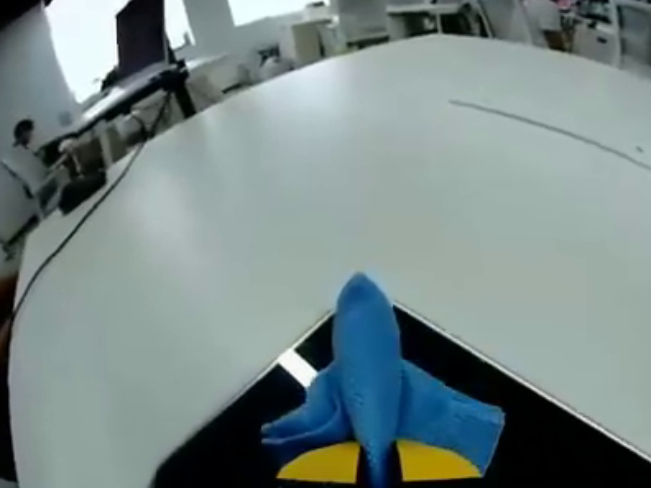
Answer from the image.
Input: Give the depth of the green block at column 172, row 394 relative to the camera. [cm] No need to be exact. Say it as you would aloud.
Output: not found
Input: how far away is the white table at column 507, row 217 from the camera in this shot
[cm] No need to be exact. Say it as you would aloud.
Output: twenty-one centimetres
